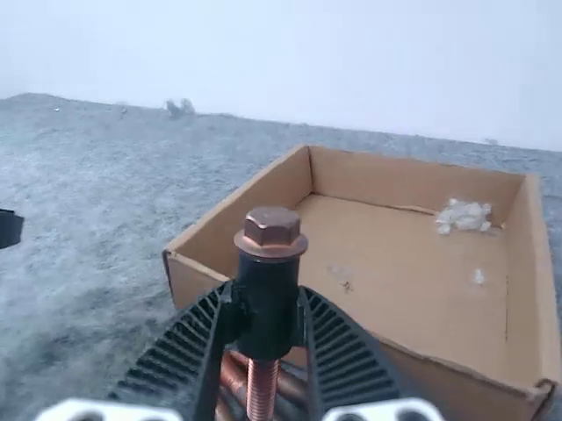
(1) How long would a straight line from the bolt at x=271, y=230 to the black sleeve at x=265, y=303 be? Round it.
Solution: 2 cm
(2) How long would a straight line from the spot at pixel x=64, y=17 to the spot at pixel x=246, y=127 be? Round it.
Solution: 32 cm
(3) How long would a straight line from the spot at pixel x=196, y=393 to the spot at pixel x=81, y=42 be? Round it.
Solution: 61 cm
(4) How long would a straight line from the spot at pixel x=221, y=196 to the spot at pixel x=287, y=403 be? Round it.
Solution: 19 cm
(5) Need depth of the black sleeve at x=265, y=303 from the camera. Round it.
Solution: 11 cm
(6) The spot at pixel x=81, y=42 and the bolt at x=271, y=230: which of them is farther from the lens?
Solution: the spot at pixel x=81, y=42
